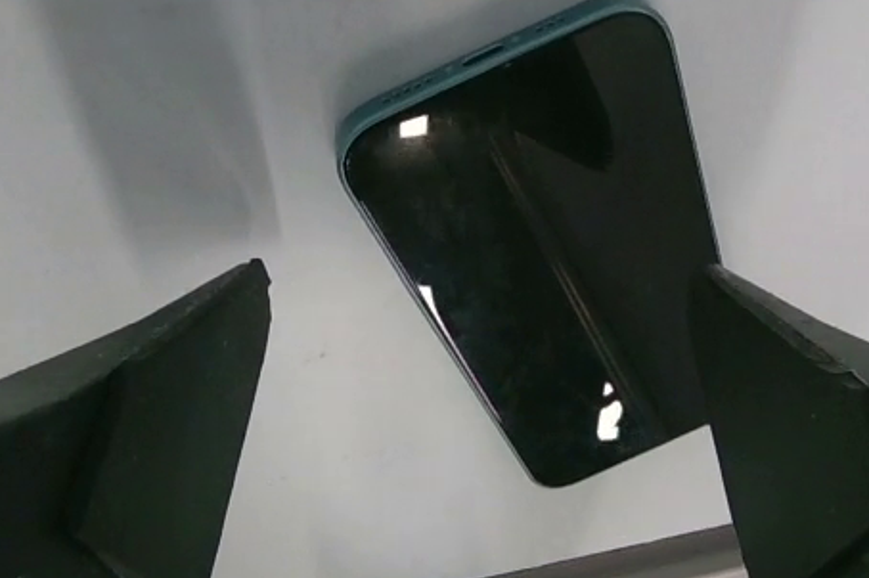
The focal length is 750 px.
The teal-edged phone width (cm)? Approximately 7.2 centimeters.
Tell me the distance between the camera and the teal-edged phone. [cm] Approximately 16.0 centimeters.
